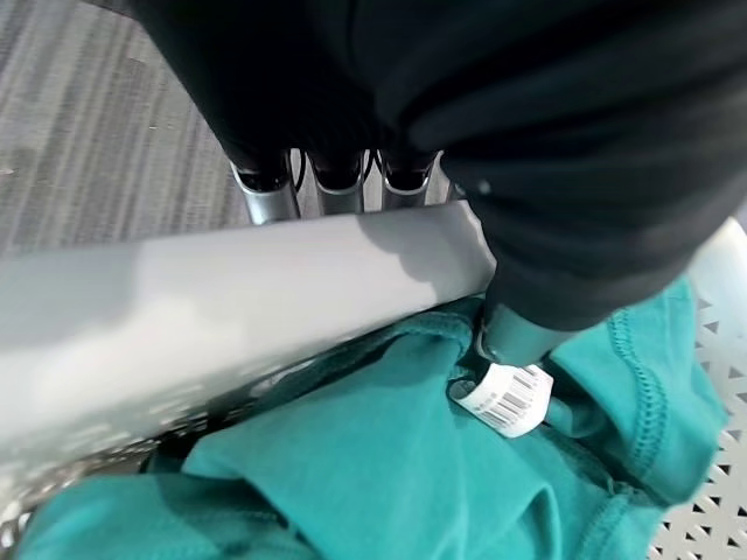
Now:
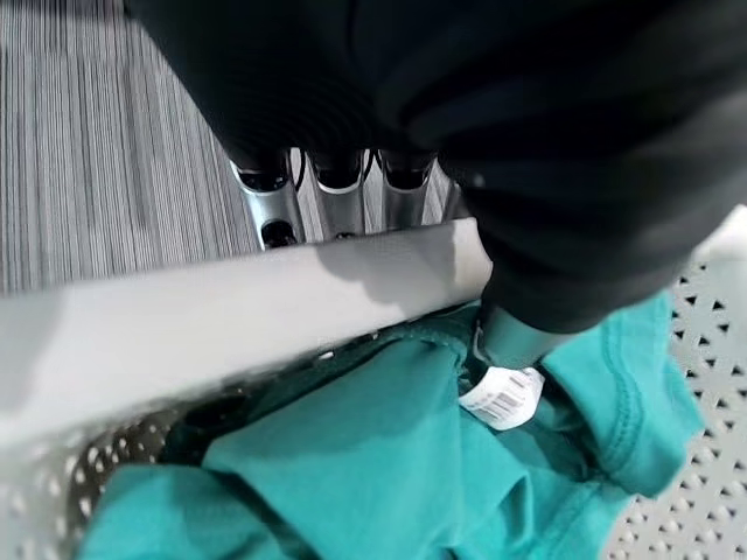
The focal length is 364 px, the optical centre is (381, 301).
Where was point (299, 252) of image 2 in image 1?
moved
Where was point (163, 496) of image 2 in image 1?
moved
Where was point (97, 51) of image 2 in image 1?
hidden
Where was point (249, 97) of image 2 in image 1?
on the gripper
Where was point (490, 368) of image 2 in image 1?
moved
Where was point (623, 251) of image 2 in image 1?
on the gripper
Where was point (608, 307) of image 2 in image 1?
on the gripper
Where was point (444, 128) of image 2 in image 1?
on the gripper
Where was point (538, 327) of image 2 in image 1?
on the gripper
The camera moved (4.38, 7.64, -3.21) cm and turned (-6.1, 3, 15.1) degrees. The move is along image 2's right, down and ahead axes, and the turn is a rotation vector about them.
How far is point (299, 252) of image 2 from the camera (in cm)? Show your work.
Same point in image 1: it moved, so can't triangulate
Estimated depth: about 8.8 cm
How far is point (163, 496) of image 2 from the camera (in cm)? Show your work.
Same point in image 1: it moved, so can't triangulate
Estimated depth: about 7.3 cm
